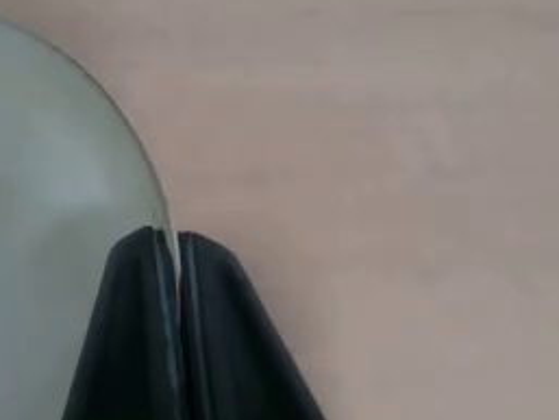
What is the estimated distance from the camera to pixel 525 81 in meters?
0.21

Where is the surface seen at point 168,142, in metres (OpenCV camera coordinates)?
(-0.031, -0.019, 0.196)

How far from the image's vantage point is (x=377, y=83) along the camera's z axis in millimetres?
208

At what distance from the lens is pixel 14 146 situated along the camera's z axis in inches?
6.66

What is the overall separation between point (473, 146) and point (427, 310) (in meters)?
0.05

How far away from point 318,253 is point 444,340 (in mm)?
36

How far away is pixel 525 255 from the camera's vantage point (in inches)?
7.41

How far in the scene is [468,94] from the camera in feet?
0.68

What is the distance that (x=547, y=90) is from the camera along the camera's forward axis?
21.0 cm

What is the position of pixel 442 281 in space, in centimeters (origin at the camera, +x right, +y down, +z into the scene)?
(3.8, 1.8, 18.3)

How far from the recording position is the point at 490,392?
6.74 inches

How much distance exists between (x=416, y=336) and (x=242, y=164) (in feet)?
0.20

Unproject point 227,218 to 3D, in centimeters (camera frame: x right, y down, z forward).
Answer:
(-1.4, 0.2, 18.7)

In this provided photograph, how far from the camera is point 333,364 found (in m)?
0.17

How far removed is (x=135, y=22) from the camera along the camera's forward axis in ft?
0.70

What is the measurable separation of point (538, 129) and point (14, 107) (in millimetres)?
134

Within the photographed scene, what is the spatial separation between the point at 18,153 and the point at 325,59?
9.1cm

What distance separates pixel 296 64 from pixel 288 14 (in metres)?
0.02
